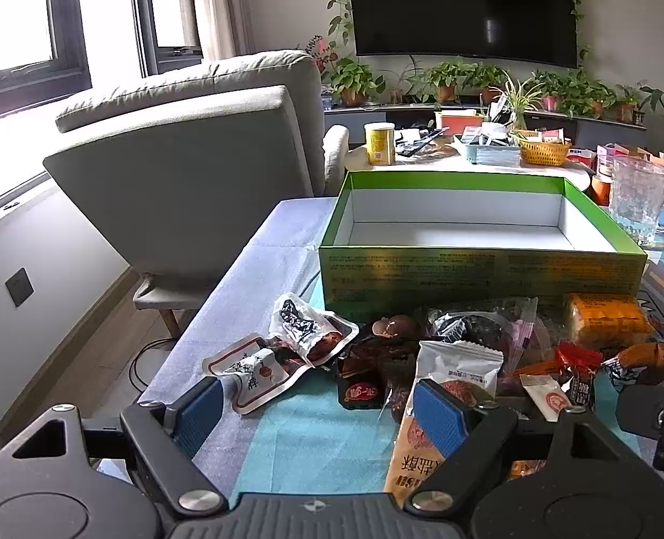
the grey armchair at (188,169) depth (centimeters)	71.5
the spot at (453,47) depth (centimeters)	229.3
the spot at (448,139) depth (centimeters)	120.4
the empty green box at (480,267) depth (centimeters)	28.3
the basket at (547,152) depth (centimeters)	103.9
